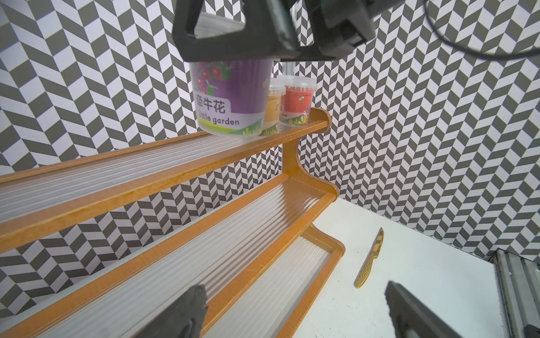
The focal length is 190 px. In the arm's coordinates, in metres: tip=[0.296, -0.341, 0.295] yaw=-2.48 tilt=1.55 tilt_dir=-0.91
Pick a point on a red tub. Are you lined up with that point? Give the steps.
Red tub: at (296, 99)
Going straight down, the gripper lands: below the image
Error right in the image ≈ 0.018 m
Error up in the image ≈ 0.247 m
Image right, in the arm's axes = (cos(yaw), sin(yaw)) = (cos(-2.48), sin(-2.48)) = (-0.789, -0.614)
Image up, in the arm's axes = (-sin(yaw), cos(yaw)) = (0.614, -0.789)
Move = error right × image right + error up × image up = 0.018 × (-0.789, -0.614) + 0.247 × (0.614, -0.789) = (0.137, -0.206) m
Goal = tip + move = (0.296, -0.341) + (0.137, -0.206) = (0.433, -0.547) m
Length of the move = √(0.137² + (-0.206)²) = 0.247 m
Lined up (within 0.02 m)? 0.247 ≥ 0.02, so no
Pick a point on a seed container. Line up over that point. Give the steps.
Seed container: at (230, 96)
Going straight down, the gripper lands: below the image
Error right in the image ≈ -0.038 m
Error up in the image ≈ 0.080 m
Image right, in the arm's axes = (cos(yaw), sin(yaw)) = (cos(-2.48), sin(-2.48)) = (-0.789, -0.614)
Image up, in the arm's axes = (-sin(yaw), cos(yaw)) = (0.614, -0.789)
Move = error right × image right + error up × image up = -0.038 × (-0.789, -0.614) + 0.080 × (0.614, -0.789) = (0.079, -0.040) m
Goal = tip + move = (0.296, -0.341) + (0.079, -0.040) = (0.375, -0.381) m
Length of the move = √(0.079² + (-0.040)²) = 0.089 m
Lined up to begin with (within 0.02 m)? 0.089 ≥ 0.02, so no
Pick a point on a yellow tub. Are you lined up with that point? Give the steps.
Yellow tub: at (272, 108)
Going straight down, the gripper lands: below the image
Error right in the image ≈ -0.015 m
Error up in the image ≈ 0.199 m
Image right, in the arm's axes = (cos(yaw), sin(yaw)) = (cos(-2.48), sin(-2.48)) = (-0.789, -0.614)
Image up, in the arm's axes = (-sin(yaw), cos(yaw)) = (0.614, -0.789)
Move = error right × image right + error up × image up = -0.015 × (-0.789, -0.614) + 0.199 × (0.614, -0.789) = (0.134, -0.148) m
Goal = tip + move = (0.296, -0.341) + (0.134, -0.148) = (0.430, -0.489) m
Length of the move = √(0.134² + (-0.148)²) = 0.200 m
Lined up (within 0.02 m)? 0.200 ≥ 0.02, so no
